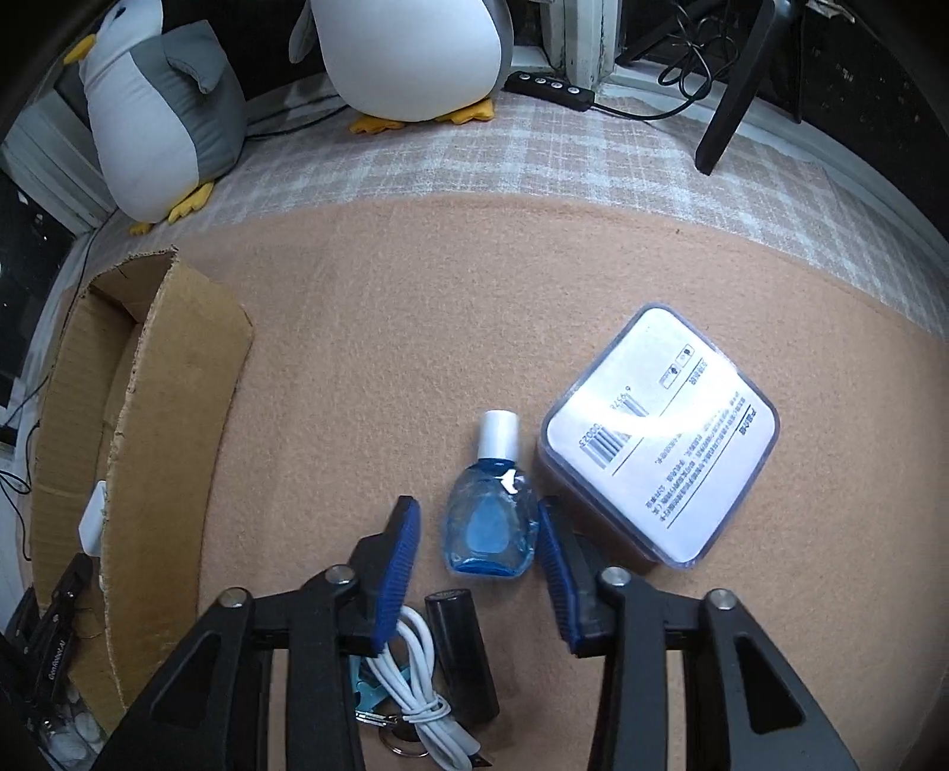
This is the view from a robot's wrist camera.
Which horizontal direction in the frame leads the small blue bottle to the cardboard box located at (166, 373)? left
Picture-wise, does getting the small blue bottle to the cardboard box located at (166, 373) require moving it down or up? up
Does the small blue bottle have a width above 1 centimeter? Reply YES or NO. YES.
